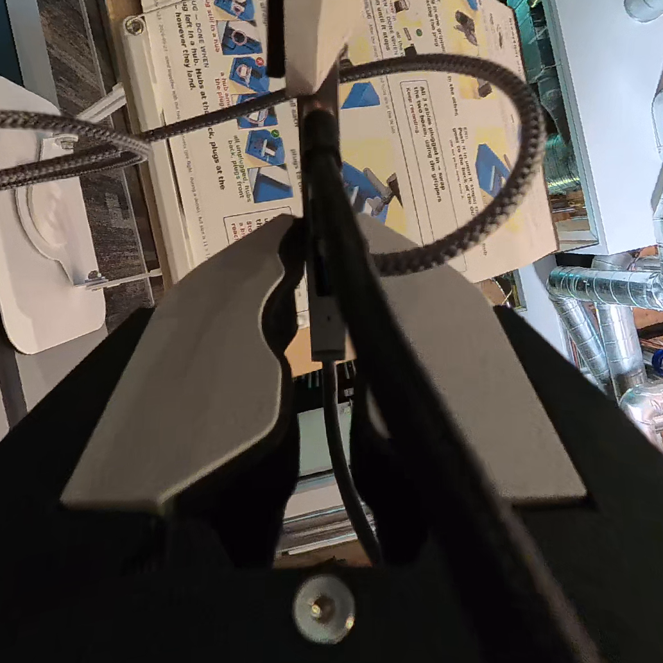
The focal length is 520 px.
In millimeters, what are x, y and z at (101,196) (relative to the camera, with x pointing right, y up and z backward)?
(-1073, 652, -2333)

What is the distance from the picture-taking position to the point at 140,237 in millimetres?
2776

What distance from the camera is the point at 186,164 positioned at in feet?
1.166

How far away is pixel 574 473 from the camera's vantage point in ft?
0.232

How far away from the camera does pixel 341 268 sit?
0.268ft

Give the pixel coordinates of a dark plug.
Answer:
(325,306)

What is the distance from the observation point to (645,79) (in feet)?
8.294

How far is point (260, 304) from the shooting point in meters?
0.096

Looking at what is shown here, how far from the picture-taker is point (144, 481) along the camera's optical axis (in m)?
0.070

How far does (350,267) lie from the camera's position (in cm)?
8.0

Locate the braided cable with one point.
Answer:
(529, 140)

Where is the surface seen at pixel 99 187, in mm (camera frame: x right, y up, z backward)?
(-1083, 693, -2322)
